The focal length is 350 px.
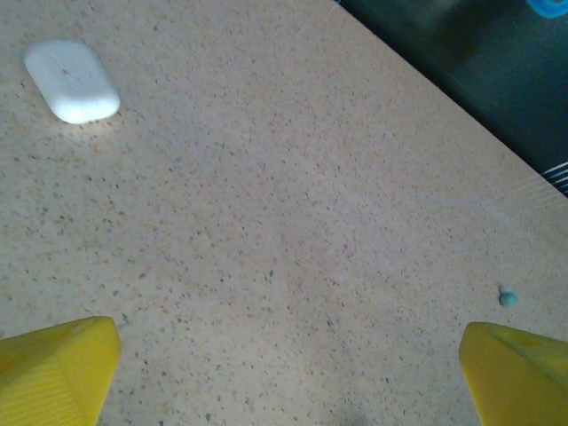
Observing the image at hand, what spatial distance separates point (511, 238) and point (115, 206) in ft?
1.67

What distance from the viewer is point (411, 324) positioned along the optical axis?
32.7 centimetres

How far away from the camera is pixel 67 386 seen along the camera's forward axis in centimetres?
7.0

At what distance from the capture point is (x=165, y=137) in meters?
0.27

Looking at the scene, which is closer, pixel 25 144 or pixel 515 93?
pixel 25 144

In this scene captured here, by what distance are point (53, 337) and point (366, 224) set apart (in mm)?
303

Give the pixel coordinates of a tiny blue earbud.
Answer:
(508, 299)

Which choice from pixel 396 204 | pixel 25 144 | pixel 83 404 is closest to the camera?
pixel 83 404

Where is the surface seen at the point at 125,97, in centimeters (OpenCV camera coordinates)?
(-12.1, -8.8, 26.2)

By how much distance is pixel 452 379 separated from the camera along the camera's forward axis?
1.077ft

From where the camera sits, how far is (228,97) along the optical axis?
1.029ft

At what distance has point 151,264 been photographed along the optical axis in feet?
0.75

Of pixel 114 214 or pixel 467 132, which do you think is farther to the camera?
pixel 467 132

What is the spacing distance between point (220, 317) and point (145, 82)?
0.19 m

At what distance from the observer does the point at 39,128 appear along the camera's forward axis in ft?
0.73

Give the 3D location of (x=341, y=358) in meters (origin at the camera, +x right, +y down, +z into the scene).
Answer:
(0.046, 0.117, 0.275)

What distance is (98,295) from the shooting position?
0.675 feet

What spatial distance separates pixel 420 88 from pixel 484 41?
0.366ft
